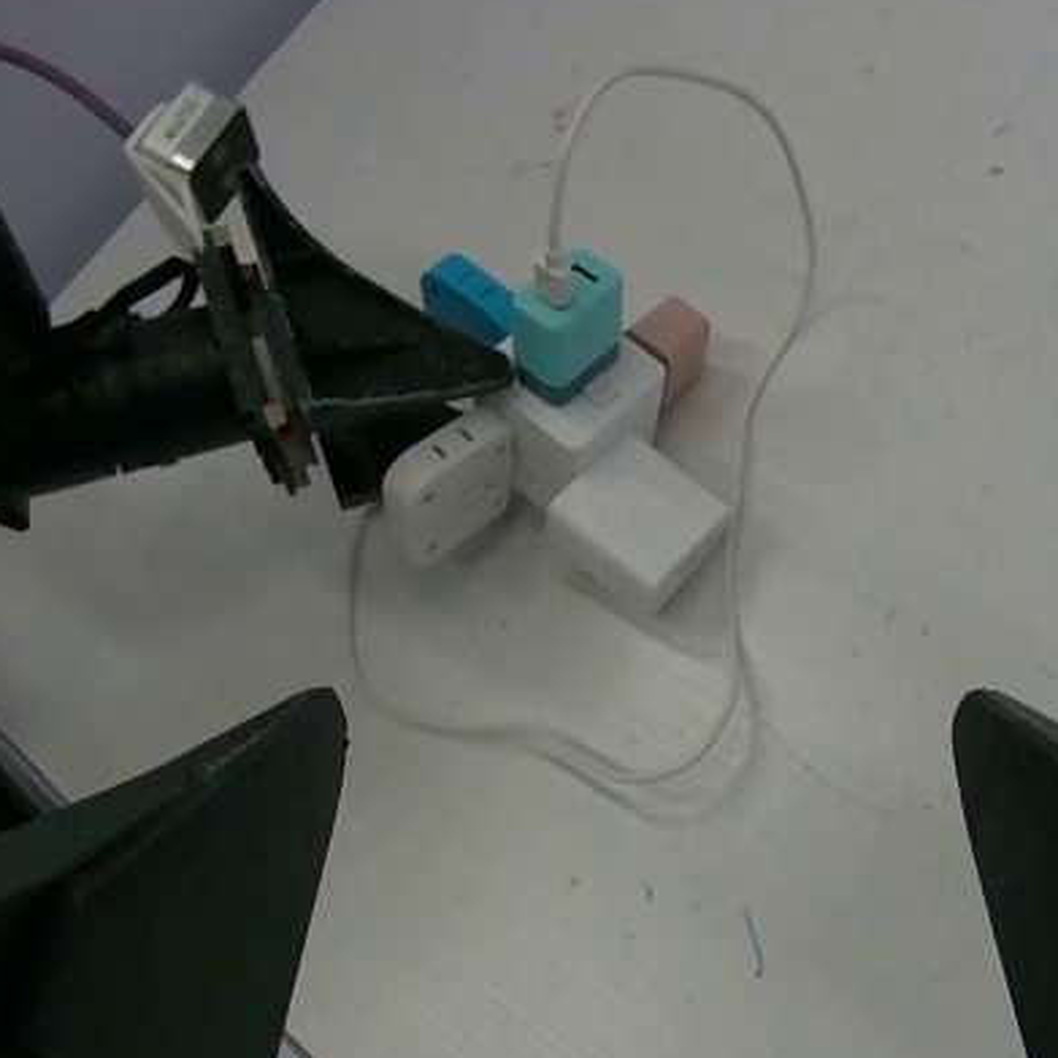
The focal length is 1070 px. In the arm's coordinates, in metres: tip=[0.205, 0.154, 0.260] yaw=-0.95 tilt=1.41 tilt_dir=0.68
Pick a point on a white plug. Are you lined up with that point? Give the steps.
White plug: pixel (447, 488)
Going straight down, the gripper lands at: (914, 993)
Gap right in the picture: about -0.145 m
Gap up in the picture: about 0.181 m
Picture right, in the arm's axes = (cos(yaw), sin(yaw)) = (cos(-0.95), sin(-0.95)) = (0.582, -0.813)
Picture up, in the arm's axes = (-sin(yaw), cos(yaw)) = (0.813, 0.582)
Move = gap right * picture right + gap up * picture up = -0.145 * (0.582, -0.813) + 0.181 * (0.813, 0.582) = (0.063, 0.223) m
Target = tip + move = (0.205, 0.154) + (0.063, 0.223) = (0.268, 0.377) m
Distance to move = sqrt(0.063^2 + 0.223^2) = 0.232 m
Lined up (within 0.02 m)? 0.232 >= 0.02, so no
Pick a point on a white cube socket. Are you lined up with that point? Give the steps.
White cube socket: pixel (631, 523)
Going straight down, the gripper lands at: (914, 993)
Gap right in the picture: about -0.082 m
Gap up in the picture: about 0.171 m
Picture right, in the arm's axes = (cos(yaw), sin(yaw)) = (cos(-0.95), sin(-0.95)) = (0.582, -0.813)
Picture up, in the arm's axes = (-sin(yaw), cos(yaw)) = (0.813, 0.582)
Move = gap right * picture right + gap up * picture up = -0.082 * (0.582, -0.813) + 0.171 * (0.813, 0.582) = (0.091, 0.166) m
Target = tip + move = (0.205, 0.154) + (0.091, 0.166) = (0.296, 0.320) m
Distance to move = sqrt(0.091^2 + 0.166^2) = 0.189 m
Lined up (within 0.02 m)? 0.189 >= 0.02, so no
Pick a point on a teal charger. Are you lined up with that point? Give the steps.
Teal charger: pixel (566, 347)
Going straight down, the gripper lands at: (914, 993)
Gap right in the picture: about -0.084 m
Gap up in the picture: about 0.213 m
Picture right, in the arm's axes = (cos(yaw), sin(yaw)) = (cos(-0.95), sin(-0.95)) = (0.582, -0.813)
Picture up, in the arm's axes = (-sin(yaw), cos(yaw)) = (0.813, 0.582)
Move = gap right * picture right + gap up * picture up = -0.084 * (0.582, -0.813) + 0.213 * (0.813, 0.582) = (0.124, 0.192) m
Target = tip + move = (0.205, 0.154) + (0.124, 0.192) = (0.329, 0.346) m
Distance to move = sqrt(0.124^2 + 0.192^2) = 0.229 m
Lined up (within 0.02 m)? 0.229 >= 0.02, so no
